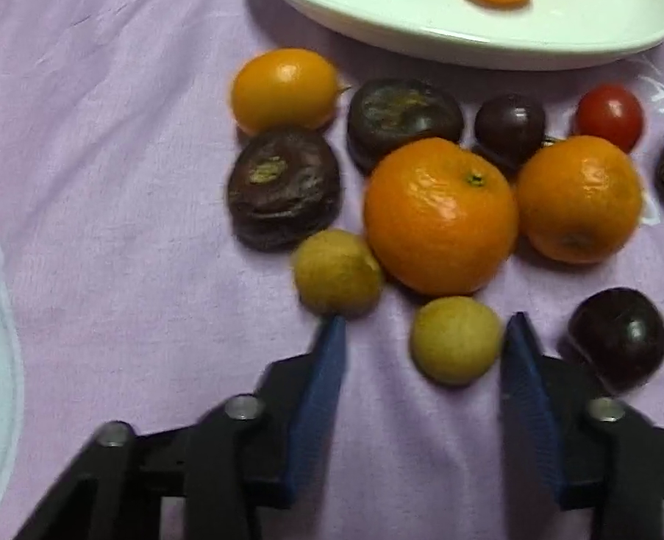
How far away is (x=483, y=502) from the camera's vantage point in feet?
0.337

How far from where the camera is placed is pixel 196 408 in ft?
0.408

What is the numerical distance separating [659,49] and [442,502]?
0.247m

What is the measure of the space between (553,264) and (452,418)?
0.198ft

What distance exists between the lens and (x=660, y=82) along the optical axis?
0.165 m

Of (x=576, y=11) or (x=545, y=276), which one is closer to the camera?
(x=545, y=276)

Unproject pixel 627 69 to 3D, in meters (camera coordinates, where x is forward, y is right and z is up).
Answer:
(0.169, 0.142, 0.096)

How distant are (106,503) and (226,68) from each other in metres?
0.180

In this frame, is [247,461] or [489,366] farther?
[489,366]

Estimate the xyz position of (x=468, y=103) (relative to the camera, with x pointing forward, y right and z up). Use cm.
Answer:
(16.5, 5.3, 6.6)

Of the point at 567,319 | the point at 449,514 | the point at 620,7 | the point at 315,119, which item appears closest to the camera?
the point at 449,514

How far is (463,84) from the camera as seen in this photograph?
6.62 inches

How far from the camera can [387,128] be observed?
140 mm

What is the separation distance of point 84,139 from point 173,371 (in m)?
0.116

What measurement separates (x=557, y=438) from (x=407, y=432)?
0.050m

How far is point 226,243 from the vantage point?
0.485ft

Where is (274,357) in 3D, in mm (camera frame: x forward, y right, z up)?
(129, -17, -25)

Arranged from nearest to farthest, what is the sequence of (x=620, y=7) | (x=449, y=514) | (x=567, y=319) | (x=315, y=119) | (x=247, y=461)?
(x=247, y=461) < (x=449, y=514) < (x=567, y=319) < (x=315, y=119) < (x=620, y=7)

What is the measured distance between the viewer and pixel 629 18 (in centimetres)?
17.6

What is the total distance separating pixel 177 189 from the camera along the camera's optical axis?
0.158m

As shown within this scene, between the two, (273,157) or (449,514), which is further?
(273,157)

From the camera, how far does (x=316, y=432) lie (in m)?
0.091

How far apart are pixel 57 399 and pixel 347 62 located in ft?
0.573
